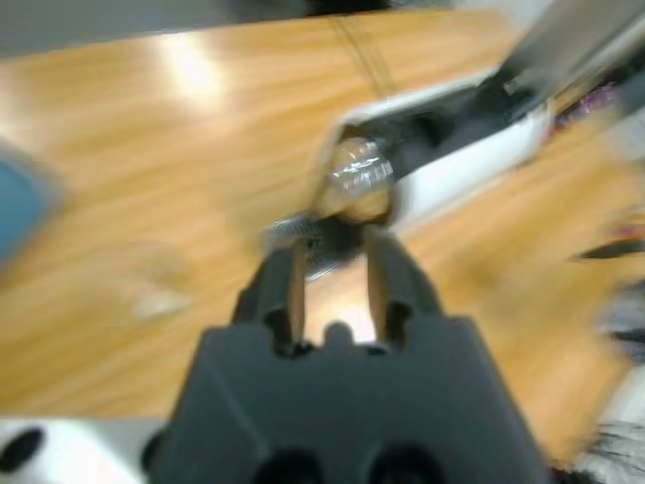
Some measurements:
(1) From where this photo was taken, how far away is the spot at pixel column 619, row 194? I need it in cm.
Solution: About 65.8 centimetres from the camera.
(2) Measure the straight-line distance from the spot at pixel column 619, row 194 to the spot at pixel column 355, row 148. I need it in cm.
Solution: ~76.0 centimetres
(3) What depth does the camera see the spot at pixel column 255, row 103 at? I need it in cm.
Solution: Somewhere near 43.4 centimetres.
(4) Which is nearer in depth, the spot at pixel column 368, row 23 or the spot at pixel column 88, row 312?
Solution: Should be the spot at pixel column 88, row 312.
